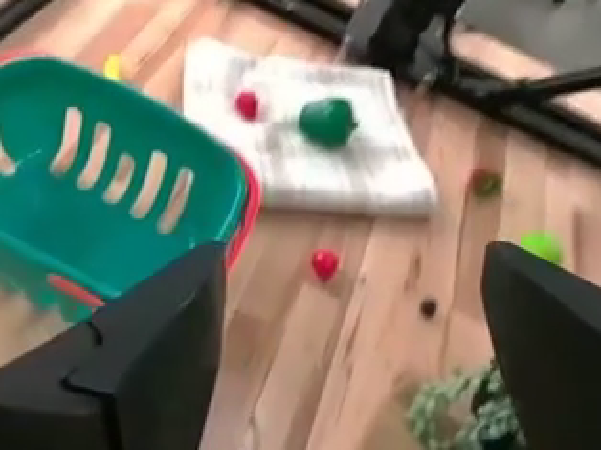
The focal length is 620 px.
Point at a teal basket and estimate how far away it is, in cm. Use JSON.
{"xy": [66, 182], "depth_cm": 52.3}
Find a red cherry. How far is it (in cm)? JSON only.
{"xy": [326, 263], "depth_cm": 54.8}
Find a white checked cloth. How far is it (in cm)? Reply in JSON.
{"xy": [368, 179], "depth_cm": 61.6}
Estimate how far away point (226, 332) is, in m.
0.49
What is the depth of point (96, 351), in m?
0.07
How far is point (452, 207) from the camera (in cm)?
66.7
